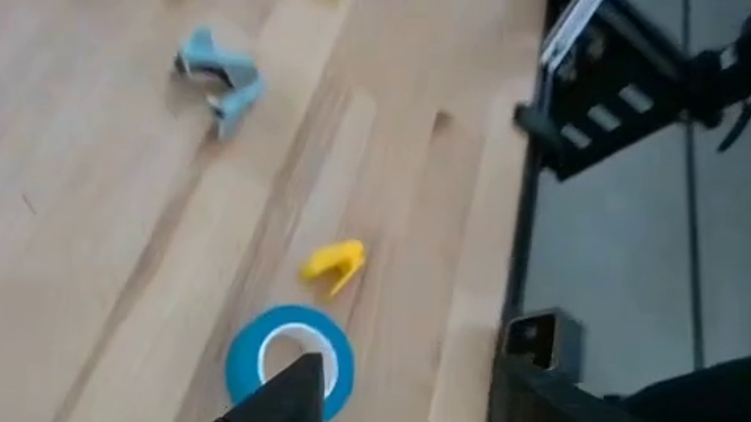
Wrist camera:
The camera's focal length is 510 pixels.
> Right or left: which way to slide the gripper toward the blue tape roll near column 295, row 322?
Left
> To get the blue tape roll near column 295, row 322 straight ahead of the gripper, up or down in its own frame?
Down
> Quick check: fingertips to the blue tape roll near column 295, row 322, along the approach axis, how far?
Approx. 14.0 cm
